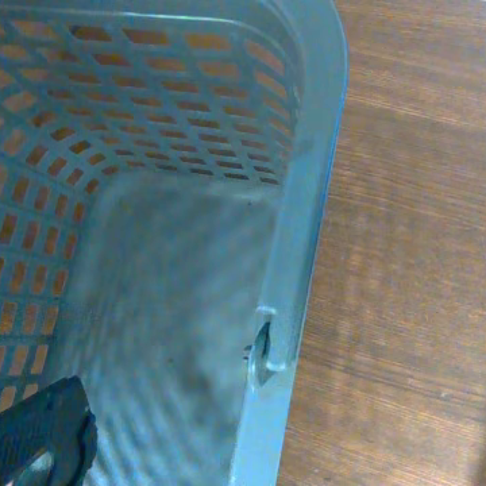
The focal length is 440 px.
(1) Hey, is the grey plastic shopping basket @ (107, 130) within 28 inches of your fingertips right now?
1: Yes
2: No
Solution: 1
